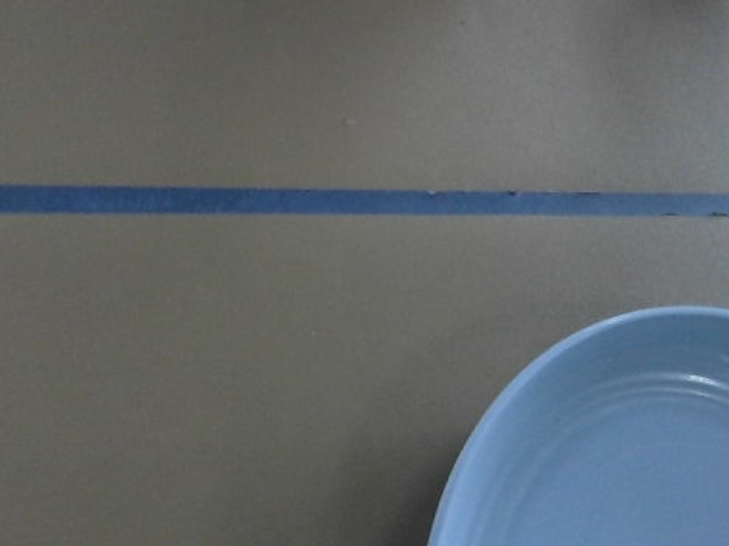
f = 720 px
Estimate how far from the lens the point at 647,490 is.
23 cm.
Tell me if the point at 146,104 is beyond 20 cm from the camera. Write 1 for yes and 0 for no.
1
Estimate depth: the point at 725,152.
30 cm.
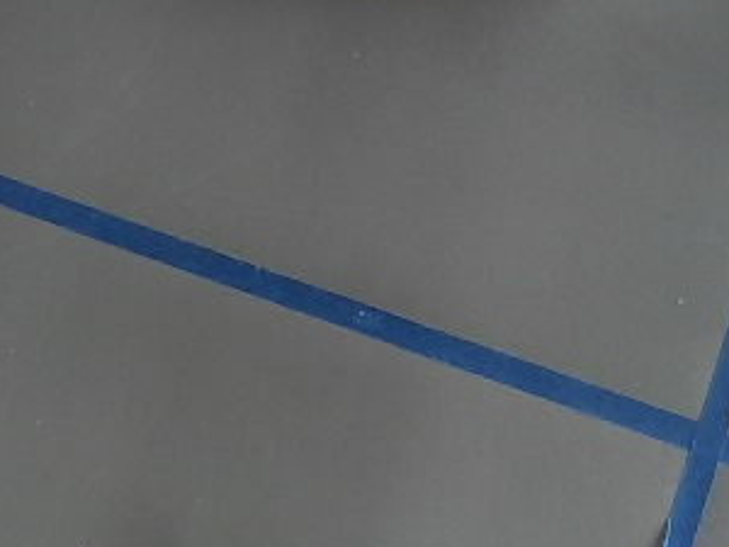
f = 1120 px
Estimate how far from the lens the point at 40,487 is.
38 cm.
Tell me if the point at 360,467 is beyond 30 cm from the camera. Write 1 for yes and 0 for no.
1
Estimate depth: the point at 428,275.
38 cm.
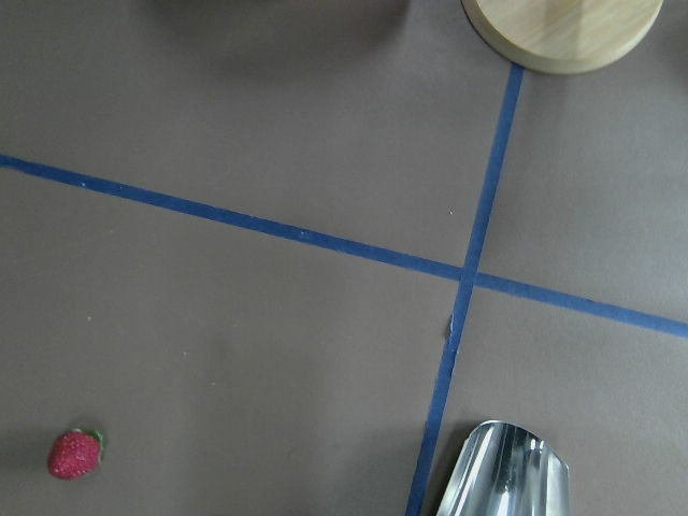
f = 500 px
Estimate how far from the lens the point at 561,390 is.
35 cm.
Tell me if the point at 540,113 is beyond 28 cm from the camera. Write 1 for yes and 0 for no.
1
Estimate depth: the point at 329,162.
36 cm.
